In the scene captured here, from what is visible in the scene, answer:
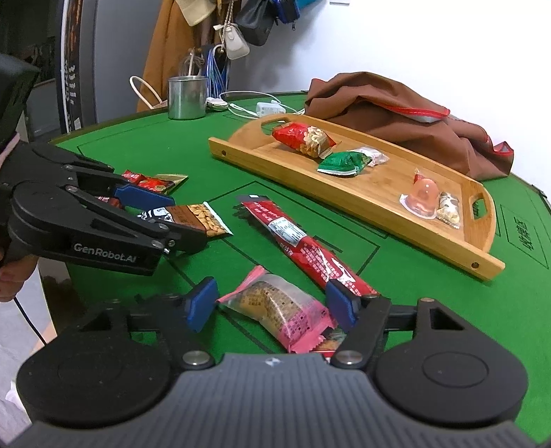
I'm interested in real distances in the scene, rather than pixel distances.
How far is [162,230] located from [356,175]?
256mm

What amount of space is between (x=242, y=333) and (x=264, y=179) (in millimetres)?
200

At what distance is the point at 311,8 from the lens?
80.1 centimetres

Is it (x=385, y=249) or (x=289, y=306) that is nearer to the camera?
(x=289, y=306)

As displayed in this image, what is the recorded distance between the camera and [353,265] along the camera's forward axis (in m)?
0.208

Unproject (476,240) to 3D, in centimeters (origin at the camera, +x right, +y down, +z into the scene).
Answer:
(21.4, 1.8, 21.9)

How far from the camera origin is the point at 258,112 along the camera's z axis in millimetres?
533

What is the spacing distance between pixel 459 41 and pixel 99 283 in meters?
1.039

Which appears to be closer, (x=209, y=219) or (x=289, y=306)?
(x=289, y=306)

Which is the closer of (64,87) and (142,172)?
(142,172)

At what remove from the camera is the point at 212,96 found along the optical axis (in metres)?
0.890

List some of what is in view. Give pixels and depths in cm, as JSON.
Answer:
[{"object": "pink-wrapped pastry", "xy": [280, 307], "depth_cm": 13.8}, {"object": "long red bar", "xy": [305, 248], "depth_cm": 19.6}]

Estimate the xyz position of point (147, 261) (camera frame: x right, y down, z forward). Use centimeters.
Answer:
(-6.7, 2.0, 12.6)

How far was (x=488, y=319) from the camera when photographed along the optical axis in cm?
16.3

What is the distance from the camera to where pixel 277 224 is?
209 millimetres

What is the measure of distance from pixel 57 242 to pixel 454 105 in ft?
3.221

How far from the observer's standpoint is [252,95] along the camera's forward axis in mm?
759

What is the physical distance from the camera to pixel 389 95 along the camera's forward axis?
440 mm
